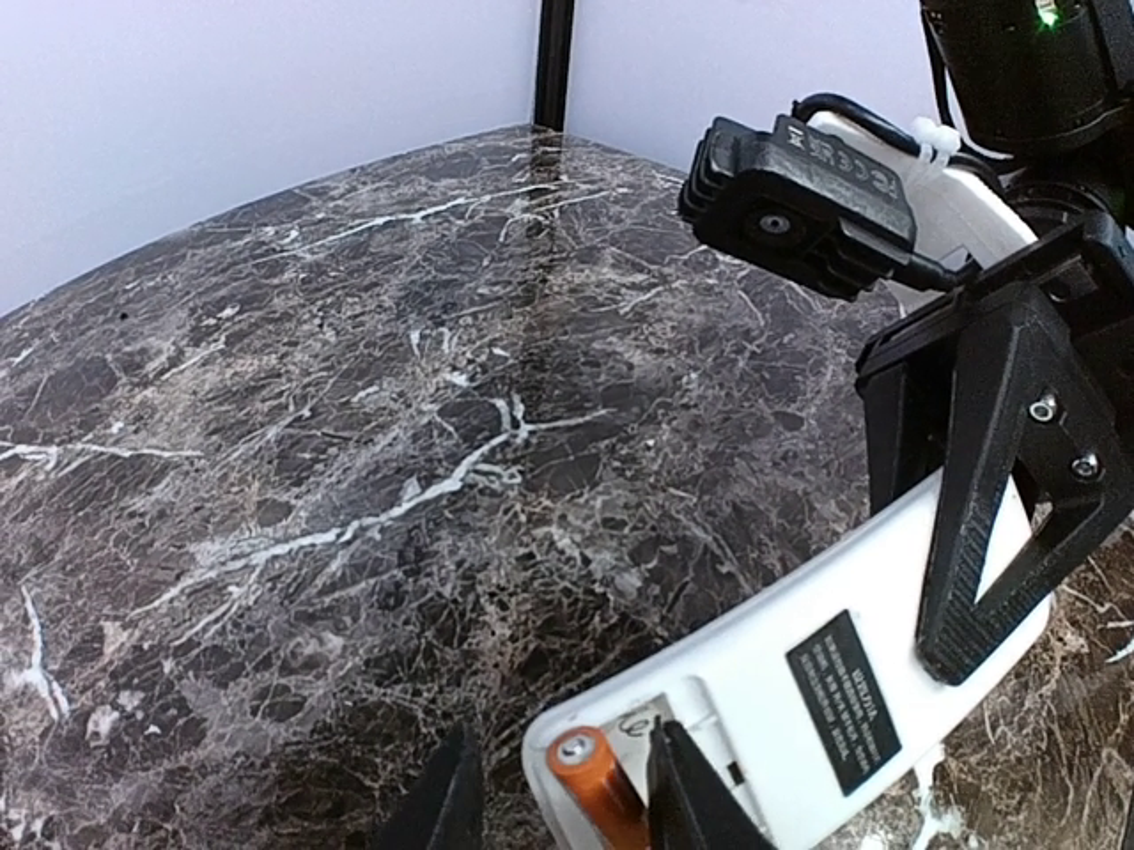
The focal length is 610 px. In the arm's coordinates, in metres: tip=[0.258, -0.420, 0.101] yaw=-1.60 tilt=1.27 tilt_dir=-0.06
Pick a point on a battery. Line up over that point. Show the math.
Battery: pixel (580, 757)
Where the gripper would land: (566, 749)
Gap right in the picture ≈ 0.002 m
Gap up in the picture ≈ -0.003 m
Picture right, in the arm's axes = (cos(yaw), sin(yaw)) = (cos(-1.60), sin(-1.60)) = (-0.029, -1.000)
Picture up, in the arm's axes = (-sin(yaw), cos(yaw)) = (1.000, -0.029)
Move = gap right × picture right + gap up × picture up = 0.002 × (-0.029, -1.000) + (-0.003) × (1.000, -0.029) = (-0.003, -0.002) m
Target = tip + move = (0.258, -0.420) + (-0.003, -0.002) = (0.255, -0.422) m
Distance to move = √((-0.003)² + (-0.002)²) = 0.004 m
Lined up to begin with (within 0.02 m)? 0.004 < 0.02, so yes
